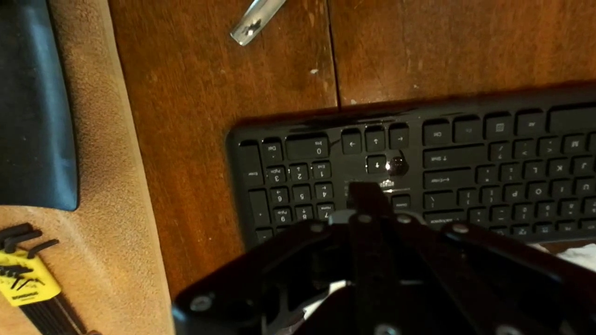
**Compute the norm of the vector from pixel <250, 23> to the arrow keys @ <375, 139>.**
5.1 in.

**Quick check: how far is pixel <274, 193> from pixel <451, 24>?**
7.4 in.

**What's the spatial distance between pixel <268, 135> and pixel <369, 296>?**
8.3 in.

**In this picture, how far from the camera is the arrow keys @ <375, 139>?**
10.8 in.

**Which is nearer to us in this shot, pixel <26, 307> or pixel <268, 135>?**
Pixel <268, 135>.

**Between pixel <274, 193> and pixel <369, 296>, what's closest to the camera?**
Pixel <369, 296>.

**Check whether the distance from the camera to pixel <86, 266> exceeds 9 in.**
Yep.

